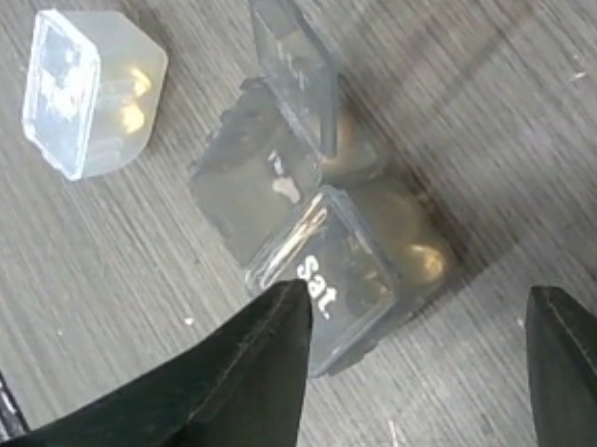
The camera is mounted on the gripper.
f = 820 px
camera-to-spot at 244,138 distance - 18 cm.
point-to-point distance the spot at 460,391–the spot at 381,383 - 2 cm.
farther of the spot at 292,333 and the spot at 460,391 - The spot at 460,391.
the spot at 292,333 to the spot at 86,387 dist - 18 cm.
